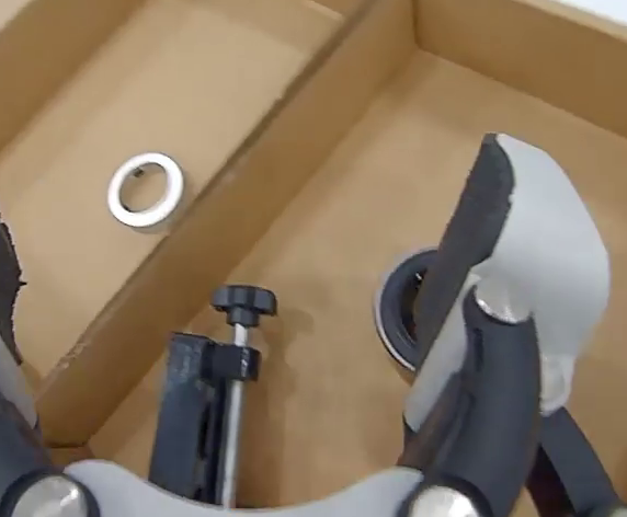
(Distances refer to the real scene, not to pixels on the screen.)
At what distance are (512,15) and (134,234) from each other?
0.24m

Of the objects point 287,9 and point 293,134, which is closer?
point 293,134

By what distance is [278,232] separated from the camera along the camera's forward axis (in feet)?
0.97

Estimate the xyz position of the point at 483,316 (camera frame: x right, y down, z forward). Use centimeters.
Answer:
(2.6, 0.9, 8.8)

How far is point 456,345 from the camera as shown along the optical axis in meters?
0.09

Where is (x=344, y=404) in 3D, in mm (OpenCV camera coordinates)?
(13, 69, 266)

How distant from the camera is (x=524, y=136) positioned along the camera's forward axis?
0.921 feet

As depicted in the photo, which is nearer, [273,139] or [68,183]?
[273,139]

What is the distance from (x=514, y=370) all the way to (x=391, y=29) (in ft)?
0.79

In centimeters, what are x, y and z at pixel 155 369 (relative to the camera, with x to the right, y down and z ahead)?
(-8.7, 6.0, 28.9)

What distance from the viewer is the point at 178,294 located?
26.7 cm

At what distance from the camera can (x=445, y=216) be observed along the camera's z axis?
0.28 m

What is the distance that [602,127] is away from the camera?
10.71 inches

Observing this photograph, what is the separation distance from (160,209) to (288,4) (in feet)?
0.56

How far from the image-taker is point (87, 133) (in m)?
0.35

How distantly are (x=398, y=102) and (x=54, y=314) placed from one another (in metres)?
0.24

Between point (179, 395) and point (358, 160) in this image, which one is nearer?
point (179, 395)

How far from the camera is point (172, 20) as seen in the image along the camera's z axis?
366 millimetres

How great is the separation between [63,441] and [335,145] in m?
0.21

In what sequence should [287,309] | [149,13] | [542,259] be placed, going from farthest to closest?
[149,13] → [287,309] → [542,259]

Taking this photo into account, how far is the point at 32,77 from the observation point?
349 mm

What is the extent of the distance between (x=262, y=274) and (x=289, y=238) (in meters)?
0.03

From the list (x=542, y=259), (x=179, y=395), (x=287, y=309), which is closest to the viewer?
(x=542, y=259)
